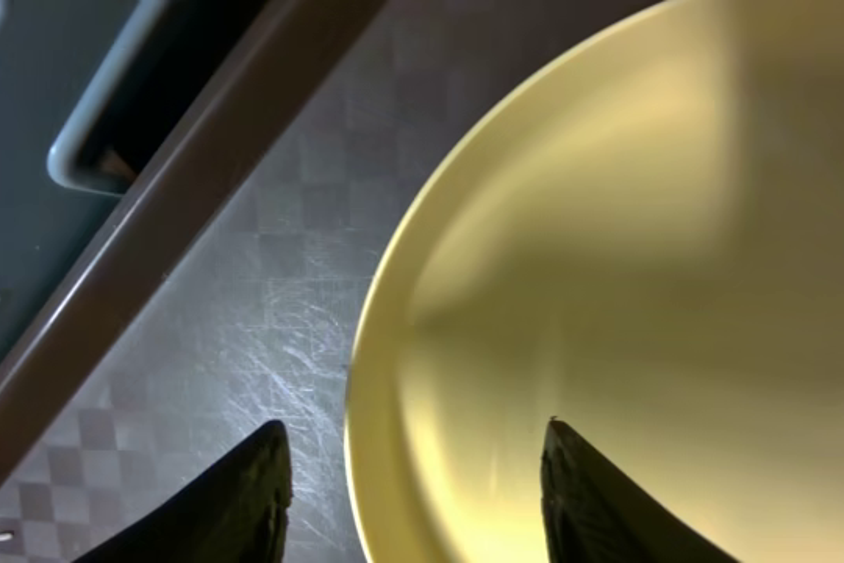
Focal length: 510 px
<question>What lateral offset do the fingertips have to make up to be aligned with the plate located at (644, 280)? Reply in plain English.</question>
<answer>Probably 5.3cm to the right.</answer>
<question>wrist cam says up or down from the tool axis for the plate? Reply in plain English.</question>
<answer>Up in the wrist-cam view.</answer>
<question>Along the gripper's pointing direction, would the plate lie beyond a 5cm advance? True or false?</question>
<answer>False</answer>
